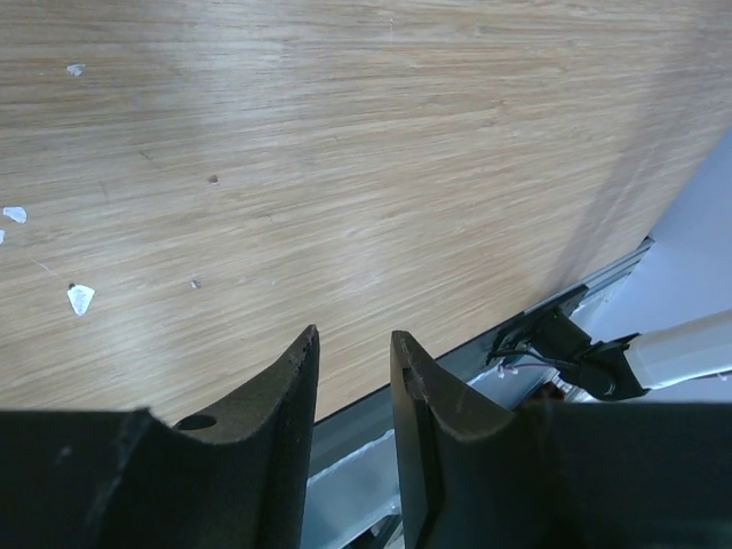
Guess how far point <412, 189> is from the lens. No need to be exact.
26 centimeters.

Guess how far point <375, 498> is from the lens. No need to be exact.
73 centimeters.

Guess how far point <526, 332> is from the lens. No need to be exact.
59 centimeters.

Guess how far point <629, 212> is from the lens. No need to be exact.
57 centimeters.

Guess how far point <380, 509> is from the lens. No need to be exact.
81 centimeters.

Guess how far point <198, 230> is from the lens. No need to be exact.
19 centimeters.

